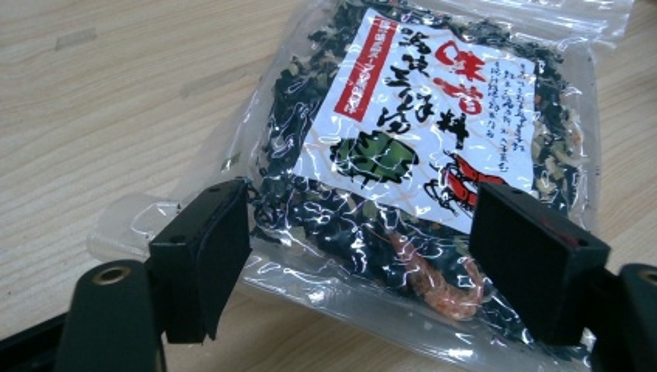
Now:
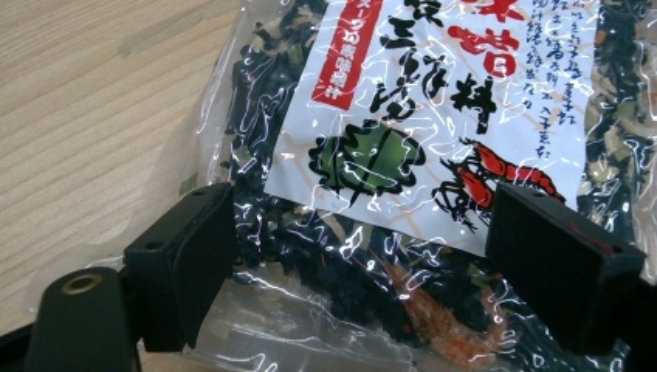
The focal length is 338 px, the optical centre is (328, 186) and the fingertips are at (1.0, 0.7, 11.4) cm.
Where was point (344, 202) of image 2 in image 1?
[357, 184]
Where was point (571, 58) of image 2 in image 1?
[518, 109]
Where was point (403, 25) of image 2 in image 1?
[401, 72]
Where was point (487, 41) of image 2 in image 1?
[460, 90]
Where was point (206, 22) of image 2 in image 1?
[249, 77]
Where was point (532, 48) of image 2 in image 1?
[492, 99]
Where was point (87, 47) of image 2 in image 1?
[155, 89]
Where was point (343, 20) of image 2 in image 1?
[358, 64]
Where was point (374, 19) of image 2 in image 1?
[380, 66]
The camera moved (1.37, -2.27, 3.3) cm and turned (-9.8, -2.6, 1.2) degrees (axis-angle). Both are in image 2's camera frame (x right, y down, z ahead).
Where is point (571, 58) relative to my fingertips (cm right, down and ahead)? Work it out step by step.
Match in image 1: (518, 109)
Lens distortion: small
Without the rotation = (518, 109) rotated by (9.8, 2.6, -1.2) degrees = (548, 37)
Shift in x = 548 - 571 = -23 px
Pixels from centre = 548 - 328 = 220 px
Depth = (focal length · move right - pixels from centre · move ahead) / shift = (338 · 1.37 - 220 · 3.3) / (-23) = (463.06 - 726) / (-23) = -262.94 / (-23) = 11.4 cm
Right of the camera = (x - centre x) · depth / focal length = (571 - 328) · 11.4 / 338 = 8.2 cm
Down from the camera = (y - centre y) · depth / focal length = (58 - 186) · 11.4 / 338 = -4.3 cm
From the fingertips = (right, down, depth) - fingertips = (8.2, -4.3, 11.4) - (1.0, 0.7, 11.4) = (7.2, -5.0, 0.0) cm
Is that point where the fingertips would close? no
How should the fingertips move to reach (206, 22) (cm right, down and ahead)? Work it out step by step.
Match in image 1: (249, 77)
Lens distortion: small
Without the rotation = (249, 77) rotated by (9.8, 2.6, -1.2) degrees = (257, 12)
Shift in x = 257 - 206 = 51 px
Pixels from centre = 257 - 328 = -71 px
Depth = (focal length · move right - pixels from centre · move ahead) / shift = (338 · 1.37 - (-71) · 3.3) / 51 = (463.06 - (-234.3)) / 51 = 697.36 / 51 = 13.7 cm
Right of the camera = (x - centre x) · depth / focal length = (206 - 328) · 13.7 / 338 = -4.9 cm
Down from the camera = (y - centre y) · depth / focal length = (22 - 186) · 13.7 / 338 = -6.6 cm
From the fingertips = (right, down, depth) - fingertips = (-4.9, -6.6, 13.7) - (1.0, 0.7, 11.4) = (-5.9, -7.3, 2.3) cm
Is that point where the fingertips would close? no
